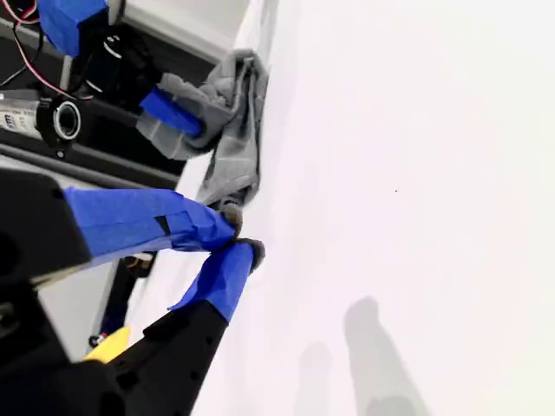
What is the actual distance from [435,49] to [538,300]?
0.11m

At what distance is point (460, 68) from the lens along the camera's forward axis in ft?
0.50

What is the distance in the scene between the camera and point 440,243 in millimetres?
136

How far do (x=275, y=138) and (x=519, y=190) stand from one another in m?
0.22

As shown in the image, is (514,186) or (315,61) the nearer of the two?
(514,186)

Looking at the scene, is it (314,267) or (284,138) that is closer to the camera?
(314,267)

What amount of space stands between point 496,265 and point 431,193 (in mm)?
38

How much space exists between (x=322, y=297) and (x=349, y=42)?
157 millimetres

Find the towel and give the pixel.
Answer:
(235, 130)

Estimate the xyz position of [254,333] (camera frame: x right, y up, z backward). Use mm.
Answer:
(-17, -80, -250)

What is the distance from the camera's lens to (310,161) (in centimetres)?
24.7

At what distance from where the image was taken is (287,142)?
29.1 centimetres

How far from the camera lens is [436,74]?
0.16 meters

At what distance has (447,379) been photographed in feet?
0.39

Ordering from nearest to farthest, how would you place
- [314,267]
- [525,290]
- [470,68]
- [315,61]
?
[525,290]
[470,68]
[314,267]
[315,61]

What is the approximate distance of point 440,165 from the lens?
0.15 meters

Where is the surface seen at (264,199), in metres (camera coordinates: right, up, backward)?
(-0.013, 0.006, -0.301)

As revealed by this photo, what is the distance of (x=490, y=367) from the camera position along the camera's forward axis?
0.11 meters
